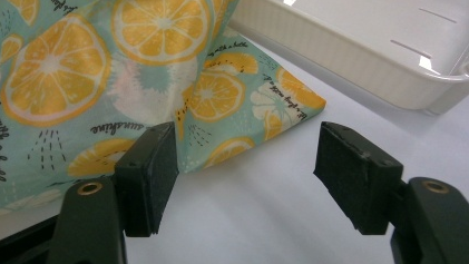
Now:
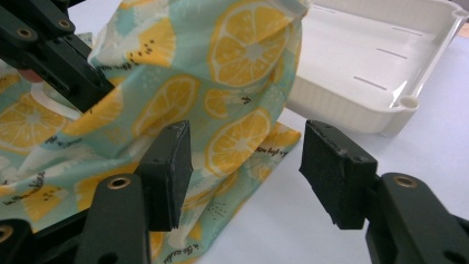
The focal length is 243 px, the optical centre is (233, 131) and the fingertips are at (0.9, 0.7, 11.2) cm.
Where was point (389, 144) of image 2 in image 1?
[433, 124]
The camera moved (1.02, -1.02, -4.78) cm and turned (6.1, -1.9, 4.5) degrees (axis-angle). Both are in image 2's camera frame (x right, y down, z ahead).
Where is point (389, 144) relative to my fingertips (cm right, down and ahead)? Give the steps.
Match in image 1: (433, 124)
Lens distortion: small
Without the rotation = (433, 124) rotated by (-6.1, 1.9, -4.5) degrees = (447, 134)
Shift in x = 447 - 389 = 58 px
Pixels from centre = 447 - 233 = 214 px
Depth = (focal length * move right - pixels from centre * move ahead) / shift = (243 * 1.02 - 214 * (-4.78)) / 58 = (247.86 - (-1022.92)) / 58 = 1270.78 / 58 = 21.9 cm
Right of the camera = (x - centre x) * depth / focal length = (389 - 233) * 21.9 / 243 = 14.1 cm
Down from the camera = (y - centre y) * depth / focal length = (144 - 131) * 21.9 / 243 = 1.2 cm
From the fingertips = (right, down, depth) - fingertips = (14.1, 1.2, 21.9) - (0.9, 0.7, 11.2) = (13.2, 0.5, 10.7) cm
Between the fingers? no
